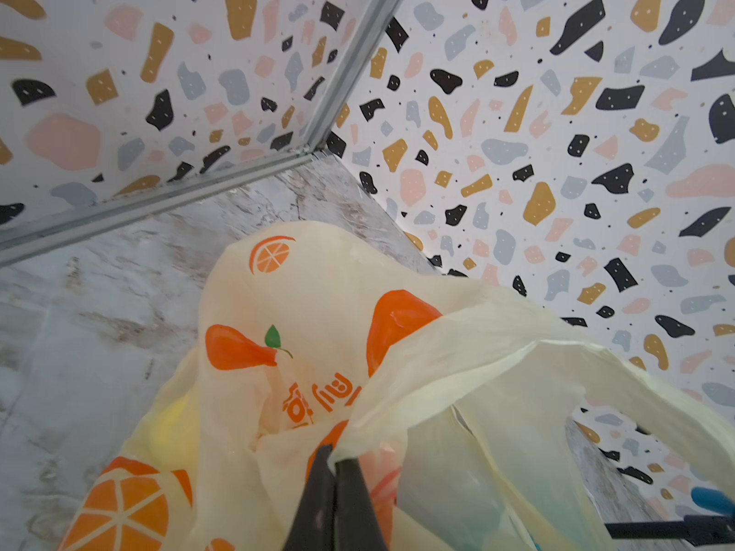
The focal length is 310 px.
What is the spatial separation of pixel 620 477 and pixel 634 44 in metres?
0.65

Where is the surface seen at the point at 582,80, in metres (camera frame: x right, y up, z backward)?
(0.276, 0.236, -0.441)

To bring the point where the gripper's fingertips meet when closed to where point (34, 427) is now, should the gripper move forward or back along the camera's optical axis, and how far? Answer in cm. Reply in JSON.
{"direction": "forward", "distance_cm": 8.8}

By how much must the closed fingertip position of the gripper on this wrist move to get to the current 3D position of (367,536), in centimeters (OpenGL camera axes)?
(0.9, 0.7, 3.2)

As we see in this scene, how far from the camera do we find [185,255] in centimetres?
30.5

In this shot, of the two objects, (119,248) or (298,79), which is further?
(298,79)

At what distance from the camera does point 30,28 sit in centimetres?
19.8

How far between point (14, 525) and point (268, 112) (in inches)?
18.93

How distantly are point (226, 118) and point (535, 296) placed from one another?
56.6 centimetres

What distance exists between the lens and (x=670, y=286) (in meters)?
0.50

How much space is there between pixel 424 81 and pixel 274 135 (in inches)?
10.04

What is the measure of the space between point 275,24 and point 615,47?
411 millimetres

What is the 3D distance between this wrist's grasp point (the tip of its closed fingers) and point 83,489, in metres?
0.21

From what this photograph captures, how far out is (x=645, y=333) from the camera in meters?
0.54

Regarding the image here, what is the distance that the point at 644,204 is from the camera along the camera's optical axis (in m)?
0.47

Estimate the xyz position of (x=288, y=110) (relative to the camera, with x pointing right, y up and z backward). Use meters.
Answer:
(-0.130, 0.249, -0.501)

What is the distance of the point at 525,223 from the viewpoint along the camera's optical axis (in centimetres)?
53.9

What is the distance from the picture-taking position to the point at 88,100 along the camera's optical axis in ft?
0.83

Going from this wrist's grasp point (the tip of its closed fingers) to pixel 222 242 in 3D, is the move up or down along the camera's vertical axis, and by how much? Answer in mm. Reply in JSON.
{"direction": "up", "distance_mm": 90}

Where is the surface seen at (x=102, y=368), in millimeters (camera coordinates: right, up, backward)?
(-204, -67, -216)

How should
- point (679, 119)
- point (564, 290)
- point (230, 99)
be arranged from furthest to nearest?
1. point (564, 290)
2. point (679, 119)
3. point (230, 99)

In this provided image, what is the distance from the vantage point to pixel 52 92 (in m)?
0.23

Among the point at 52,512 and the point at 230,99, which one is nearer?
the point at 52,512

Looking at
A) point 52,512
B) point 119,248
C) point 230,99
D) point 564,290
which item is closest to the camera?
point 52,512

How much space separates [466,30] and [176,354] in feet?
1.75

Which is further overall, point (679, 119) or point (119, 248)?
point (679, 119)

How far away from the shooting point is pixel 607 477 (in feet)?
1.86
